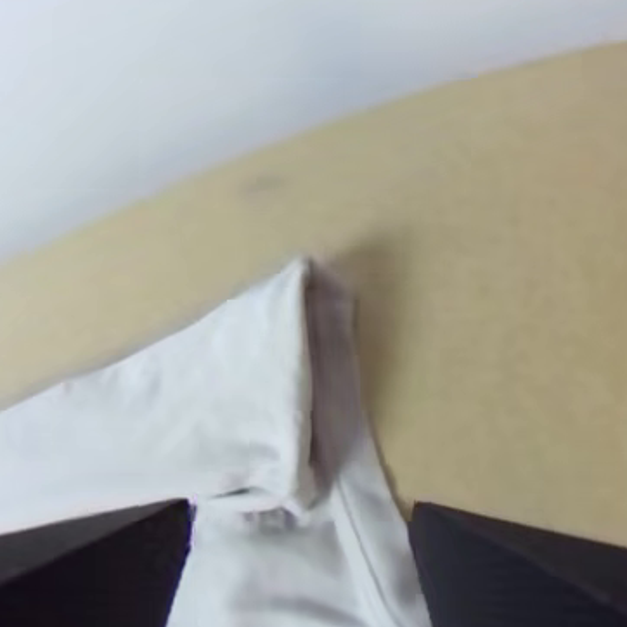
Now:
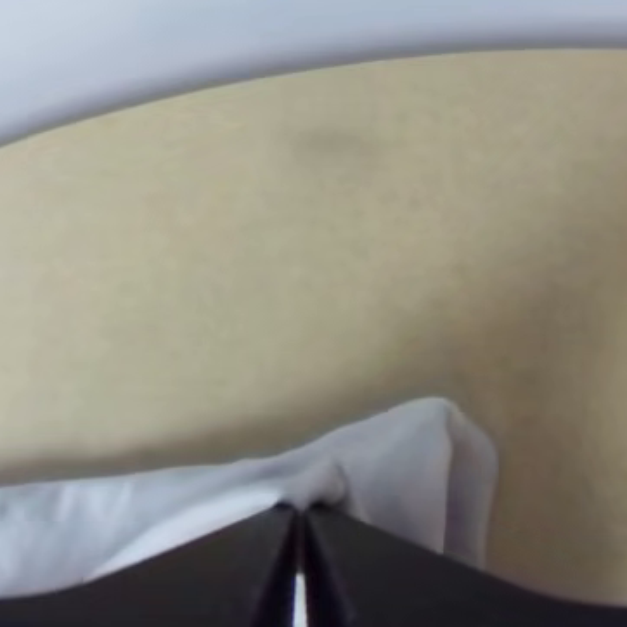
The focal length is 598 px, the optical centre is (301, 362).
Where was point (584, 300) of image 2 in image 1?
[403, 214]
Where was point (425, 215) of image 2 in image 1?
[310, 202]
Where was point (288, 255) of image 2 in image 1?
[238, 239]
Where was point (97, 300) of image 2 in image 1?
[135, 288]
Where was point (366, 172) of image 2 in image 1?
[278, 193]
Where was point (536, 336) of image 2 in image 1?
[375, 237]
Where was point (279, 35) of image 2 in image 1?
[234, 148]
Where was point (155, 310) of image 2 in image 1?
[167, 283]
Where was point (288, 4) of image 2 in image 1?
[234, 126]
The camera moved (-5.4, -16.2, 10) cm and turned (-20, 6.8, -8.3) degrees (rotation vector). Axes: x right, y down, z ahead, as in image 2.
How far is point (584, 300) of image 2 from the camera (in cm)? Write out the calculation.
Same point in image 1: (403, 214)
Lens distortion: too large to triangulate
Depth by eye ~ 18.1 cm
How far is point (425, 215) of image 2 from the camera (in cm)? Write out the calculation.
Same point in image 1: (310, 202)
Lens distortion: small
Corrected for the turn = (310, 202) rotated by (20, -6.8, 8.3) degrees = (278, -59)
Parallax in y = -59 - 215 = -274 px
Pixels from centre = -59 - 362 = -421 px
Depth = (focal length * move down - pixels from centre * move ahead) / parallax = (598 * (-16.2) - (-421) * 10) / (-274) = (-9687.6 - (-4210)) / (-274) = -5477.6 / (-274) = 20.0 cm
